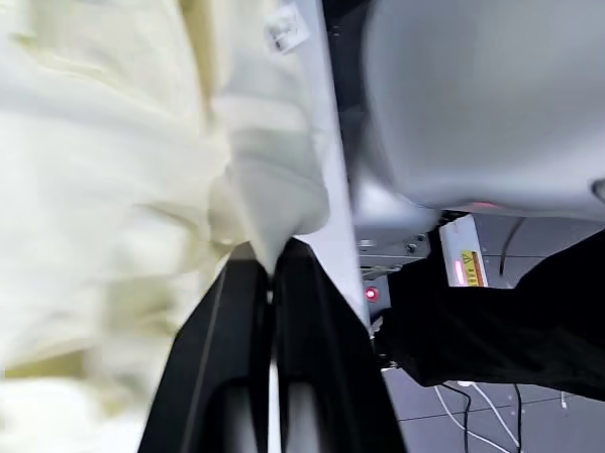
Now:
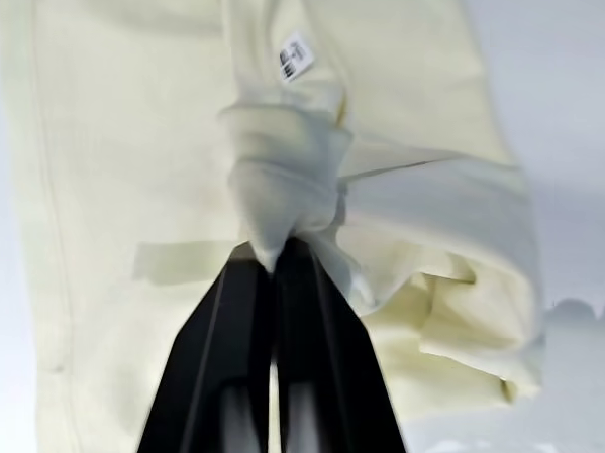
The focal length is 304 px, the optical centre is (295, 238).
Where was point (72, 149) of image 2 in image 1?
out of view
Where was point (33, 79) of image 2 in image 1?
out of view
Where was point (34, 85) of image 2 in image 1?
out of view
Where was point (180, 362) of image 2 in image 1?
on the gripper
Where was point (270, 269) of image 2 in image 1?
moved
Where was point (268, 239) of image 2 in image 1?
moved
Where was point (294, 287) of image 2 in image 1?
on the gripper
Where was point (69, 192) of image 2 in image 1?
out of view
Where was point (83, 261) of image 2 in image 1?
out of view
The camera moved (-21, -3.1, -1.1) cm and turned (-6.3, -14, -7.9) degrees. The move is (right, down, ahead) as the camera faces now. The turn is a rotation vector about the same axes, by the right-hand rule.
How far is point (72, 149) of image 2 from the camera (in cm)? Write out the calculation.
Match in image 1: out of view, so can't triangulate
Depth by eye ~ 14.6 cm
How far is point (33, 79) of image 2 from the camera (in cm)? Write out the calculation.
Match in image 1: out of view, so can't triangulate
Depth by eye ~ 14.7 cm
